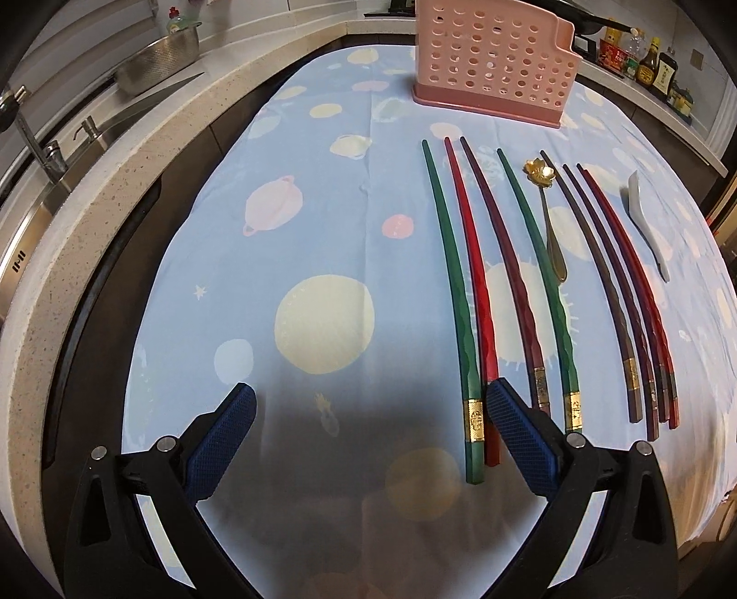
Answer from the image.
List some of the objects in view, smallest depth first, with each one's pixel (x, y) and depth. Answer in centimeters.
1. green chopstick: [570, 383], 11.4 cm
2. green chopstick: [470, 378], 12.2 cm
3. red chopstick: [488, 358], 12.5 cm
4. gold spoon: [543, 176], 17.8 cm

